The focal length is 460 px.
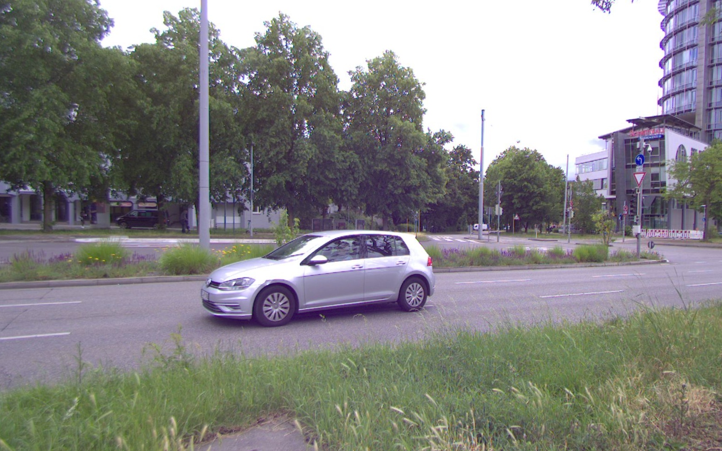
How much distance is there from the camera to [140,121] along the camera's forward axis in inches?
1252

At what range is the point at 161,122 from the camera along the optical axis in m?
30.2

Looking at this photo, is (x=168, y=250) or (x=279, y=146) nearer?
(x=168, y=250)

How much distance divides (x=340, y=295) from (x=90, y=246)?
8923 millimetres

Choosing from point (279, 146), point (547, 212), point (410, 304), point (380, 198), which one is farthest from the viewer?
point (547, 212)

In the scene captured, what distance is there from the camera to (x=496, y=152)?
7597cm

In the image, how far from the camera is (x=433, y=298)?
855 centimetres

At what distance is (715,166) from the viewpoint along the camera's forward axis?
42.4m

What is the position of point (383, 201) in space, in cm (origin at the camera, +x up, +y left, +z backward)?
(176, -179, -3532)

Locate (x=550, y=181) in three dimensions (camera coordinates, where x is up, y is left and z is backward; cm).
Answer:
(570, -2568, -6038)

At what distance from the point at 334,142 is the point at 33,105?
16.6 meters

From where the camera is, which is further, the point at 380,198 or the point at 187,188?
the point at 380,198

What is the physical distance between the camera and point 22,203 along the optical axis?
4960 cm

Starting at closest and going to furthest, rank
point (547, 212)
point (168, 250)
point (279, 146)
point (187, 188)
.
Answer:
1. point (168, 250)
2. point (187, 188)
3. point (279, 146)
4. point (547, 212)

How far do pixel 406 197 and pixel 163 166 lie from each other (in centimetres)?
1756

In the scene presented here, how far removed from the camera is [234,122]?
1205 inches

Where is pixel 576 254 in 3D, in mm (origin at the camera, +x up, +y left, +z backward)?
(-1304, -10051, -20785)

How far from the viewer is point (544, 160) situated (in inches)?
2725

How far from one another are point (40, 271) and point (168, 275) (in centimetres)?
292

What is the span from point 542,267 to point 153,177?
2573cm

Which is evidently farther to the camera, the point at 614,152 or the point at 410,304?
the point at 614,152

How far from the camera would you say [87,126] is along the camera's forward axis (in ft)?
90.8

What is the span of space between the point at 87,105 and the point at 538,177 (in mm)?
53552
